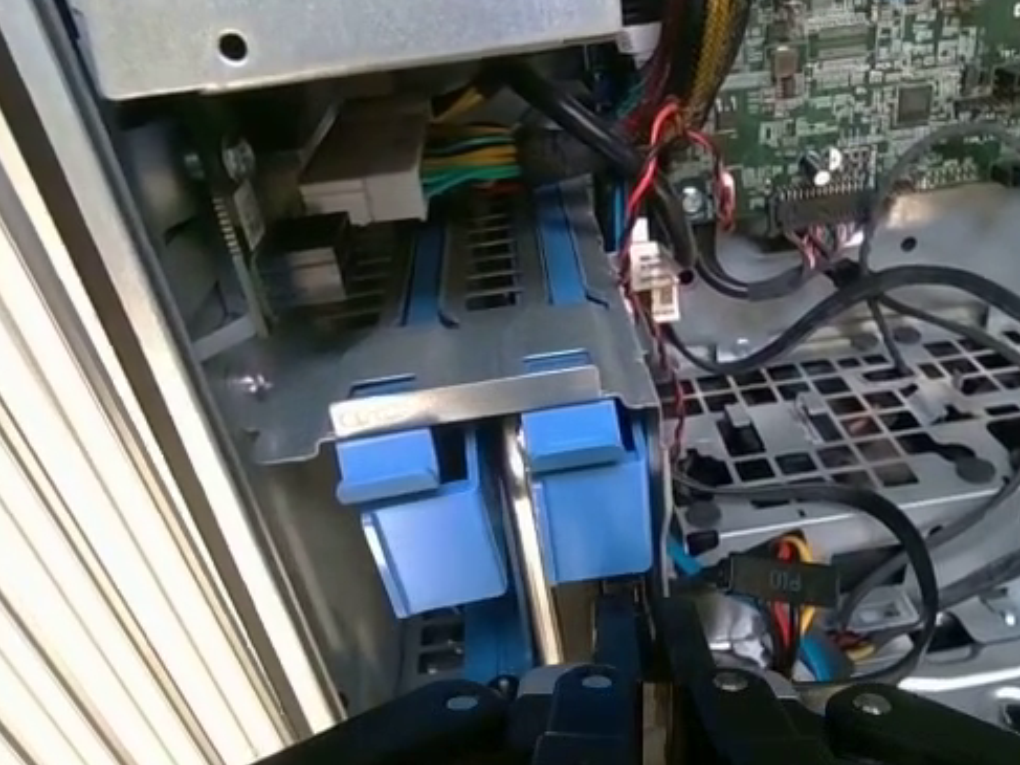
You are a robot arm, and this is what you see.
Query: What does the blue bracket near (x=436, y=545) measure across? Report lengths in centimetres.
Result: Maybe 2.2 centimetres.
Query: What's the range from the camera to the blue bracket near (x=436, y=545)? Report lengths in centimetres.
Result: It's 15.0 centimetres away.
